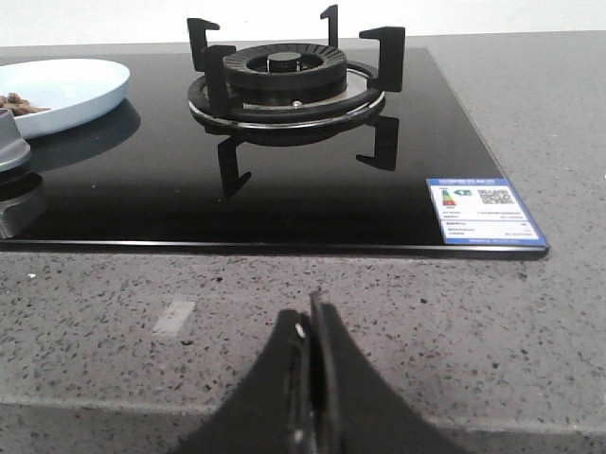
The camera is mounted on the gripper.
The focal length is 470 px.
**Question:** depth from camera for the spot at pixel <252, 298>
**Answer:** The camera is 20.5 centimeters from the spot at pixel <252, 298>.

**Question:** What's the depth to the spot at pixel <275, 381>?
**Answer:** It's about 8.0 centimeters away.

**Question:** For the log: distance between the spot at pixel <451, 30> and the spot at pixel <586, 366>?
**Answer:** I get 58.4 centimeters.

